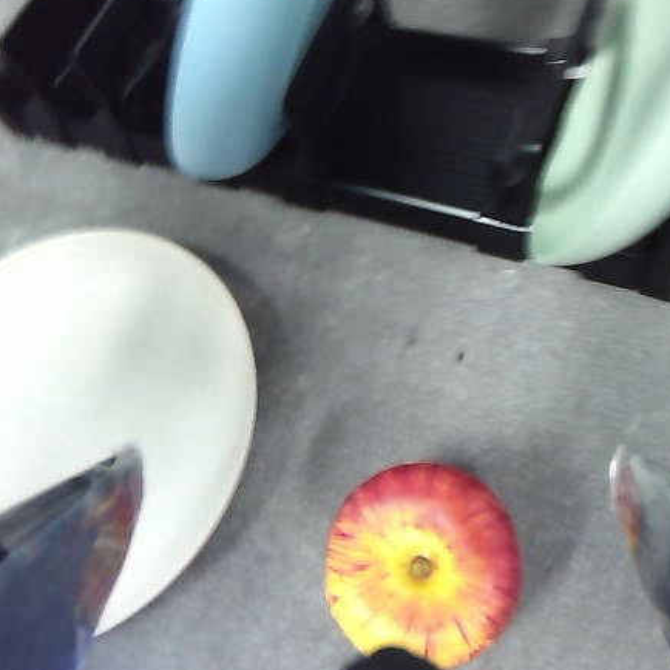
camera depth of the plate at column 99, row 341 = 354mm
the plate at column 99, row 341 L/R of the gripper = left
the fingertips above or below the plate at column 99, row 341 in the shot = below
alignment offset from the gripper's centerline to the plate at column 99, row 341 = 142mm left, 60mm down
